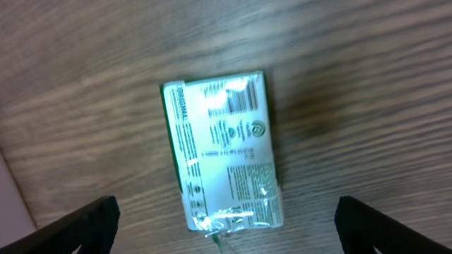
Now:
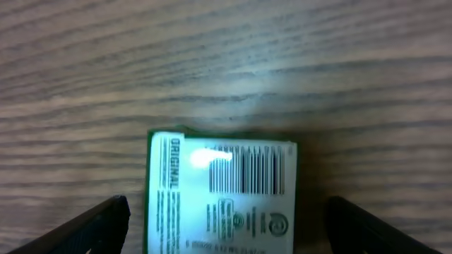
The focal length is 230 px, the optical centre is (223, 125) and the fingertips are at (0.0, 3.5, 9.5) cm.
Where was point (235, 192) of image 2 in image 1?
[226, 114]
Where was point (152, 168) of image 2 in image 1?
[168, 111]
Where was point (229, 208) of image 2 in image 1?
[224, 125]
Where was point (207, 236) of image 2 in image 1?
[214, 147]
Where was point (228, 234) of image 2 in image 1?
[227, 142]
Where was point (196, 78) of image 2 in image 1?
[185, 40]
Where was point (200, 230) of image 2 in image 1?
[209, 144]
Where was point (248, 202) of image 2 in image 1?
[236, 118]
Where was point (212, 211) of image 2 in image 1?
[214, 129]
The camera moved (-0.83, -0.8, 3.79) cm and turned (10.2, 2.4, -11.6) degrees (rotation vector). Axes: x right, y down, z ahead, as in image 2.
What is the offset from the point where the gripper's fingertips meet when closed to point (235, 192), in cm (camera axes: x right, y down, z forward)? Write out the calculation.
Match in image 1: (226, 114)
Lens distortion: small
With the camera's turn undone = (226, 114) rotated by (-10.2, -2.4, 11.6) degrees = (214, 155)
Shift in y = 155 − 192 = -37 px
Pixels from centre = 155 − 125 = 30 px
Depth = (focal length × move down − pixels from centre × move ahead) ÷ shift = (230 × (-0.8) − 30 × 3.79) ÷ (-37) = (-184 − 113.7) ÷ (-37) = -297.7 ÷ (-37) = 8.0 cm
Right of the camera = (x − centre x) × depth ÷ focal length = (235 − 223) × 8.0 ÷ 230 = 0.4 cm
Down from the camera = (y − centre y) × depth ÷ focal length = (192 − 125) × 8.0 ÷ 230 = 2.3 cm
Offset = (right, down, depth) − fingertips = (0.4, 2.3, 8.0) − (0.0, 3.5, 9.5) = (0.4, -1.2, -1.5) cm
If I closed now, would that point be between the fingertips? maybe
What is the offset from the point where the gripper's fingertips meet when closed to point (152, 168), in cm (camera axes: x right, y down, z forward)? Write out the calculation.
Match in image 1: (168, 111)
Lens distortion: small
With the camera's turn undone = (168, 111) rotated by (-10.2, -2.4, 11.6) degrees = (158, 140)
Shift in y = 140 − 168 = -28 px
Pixels from centre = 140 − 125 = 15 px
Depth = (focal length × move down − pixels from centre × move ahead) ÷ shift = (230 × (-0.8) − 15 × 3.79) ÷ (-28) = (-184 − 56.85) ÷ (-28) = -240.85 ÷ (-28) = 8.6 cm
Right of the camera = (x − centre x) × depth ÷ focal length = (152 − 223) × 8.6 ÷ 230 = -2.7 cm
Down from the camera = (y − centre y) × depth ÷ focal length = (168 − 125) × 8.6 ÷ 230 = 1.6 cm
Offset = (right, down, depth) − fingertips = (-2.7, 1.6, 8.6) − (0.0, 3.5, 9.5) = (-2.7, -1.9, -0.9) cm
If I closed now, would that point be between the fingertips? no
